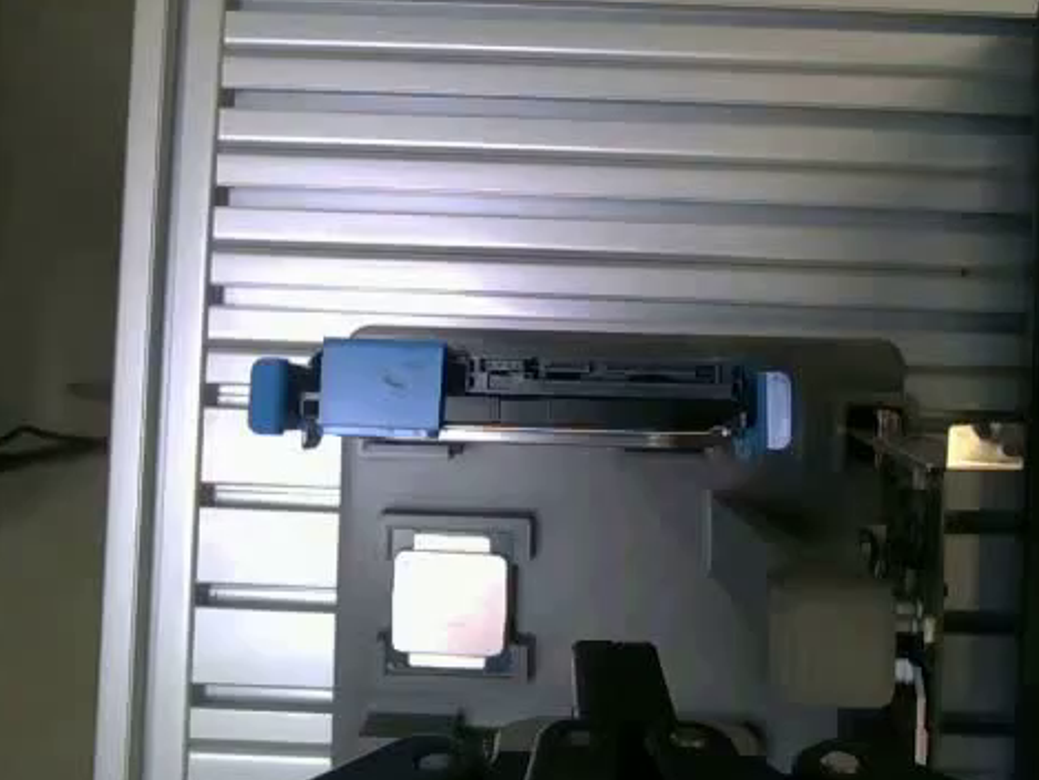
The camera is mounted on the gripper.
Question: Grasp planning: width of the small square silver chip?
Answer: about 4.2 cm

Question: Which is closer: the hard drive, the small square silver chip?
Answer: the hard drive

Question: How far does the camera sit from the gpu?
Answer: about 27.6 cm

